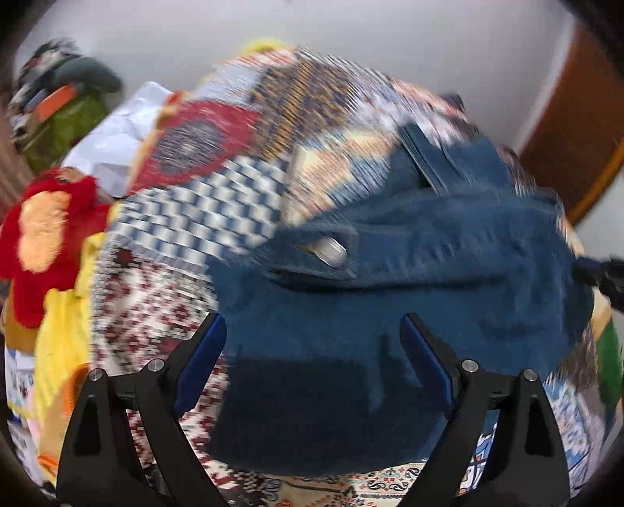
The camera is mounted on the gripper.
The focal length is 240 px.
Order the spot at pixel (156,194) and the spot at pixel (374,227) by distance to the camera: which is closest? Use a full sentence.
Measured from the camera, the closer of the spot at pixel (156,194) and the spot at pixel (374,227) is the spot at pixel (374,227).
Order the spot at pixel (140,220) and the spot at pixel (431,91) by distance to the camera: which is closest? Use a full sentence.
Measured from the camera, the closer of the spot at pixel (140,220) and the spot at pixel (431,91) is the spot at pixel (140,220).
Order the spot at pixel (289,326) and the spot at pixel (470,417) by distance to the camera: which is closest? Use a full sentence.
Measured from the camera, the closer of the spot at pixel (289,326) and the spot at pixel (470,417) is the spot at pixel (470,417).
what is distance of the spot at pixel (385,192) to the camera
No need to be exact. Use a full sentence.
In this image, the depth of the spot at pixel (385,192) is roughly 21 cm.
Estimate the distance that separates the spot at pixel (156,194) and the spot at pixel (470,417). No need to be exact. Use a full sentence.
The distance of the spot at pixel (156,194) from the spot at pixel (470,417) is about 31 cm.
Could you work out the distance between the spot at pixel (140,220) and the spot at pixel (374,227)? No need to be exact. Use a full sentence.
The actual distance between the spot at pixel (140,220) and the spot at pixel (374,227) is close to 23 cm.
Distance, the spot at pixel (431,91) to the spot at pixel (385,192)? No need to be exact. Use a full sentence.
The spot at pixel (431,91) and the spot at pixel (385,192) are 152 cm apart.
